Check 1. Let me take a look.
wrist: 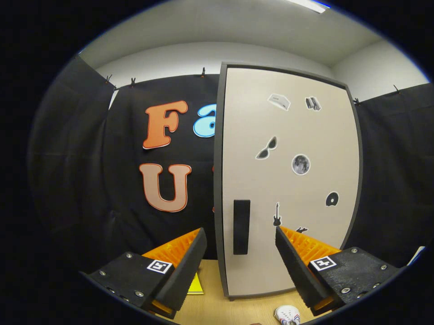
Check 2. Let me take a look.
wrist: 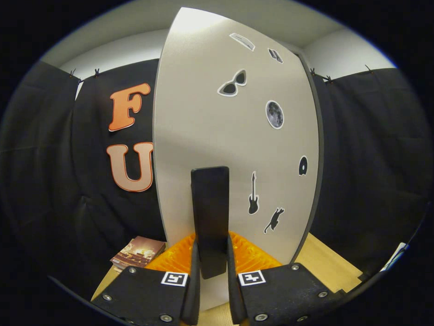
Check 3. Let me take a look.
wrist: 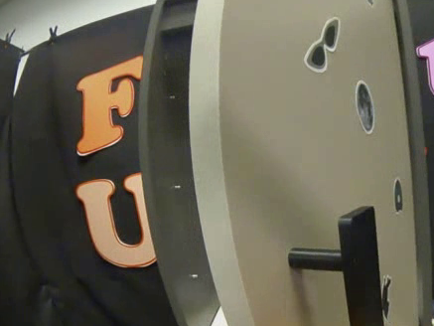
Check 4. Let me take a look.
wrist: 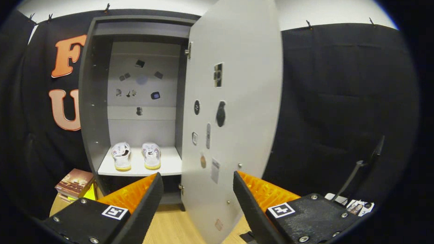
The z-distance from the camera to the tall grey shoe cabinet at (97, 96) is 45.5 cm.
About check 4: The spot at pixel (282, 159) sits 110.3 cm from the camera.
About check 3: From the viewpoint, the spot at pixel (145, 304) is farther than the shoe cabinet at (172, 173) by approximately 40.2 cm.
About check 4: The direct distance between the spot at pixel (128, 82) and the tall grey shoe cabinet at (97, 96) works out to 20.3 cm.
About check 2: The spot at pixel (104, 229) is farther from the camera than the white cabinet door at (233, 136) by 45.7 cm.
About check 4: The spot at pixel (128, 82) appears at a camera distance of 62.2 cm.
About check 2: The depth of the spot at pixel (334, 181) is 89.0 cm.
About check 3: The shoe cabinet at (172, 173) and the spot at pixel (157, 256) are 14.9 cm apart.
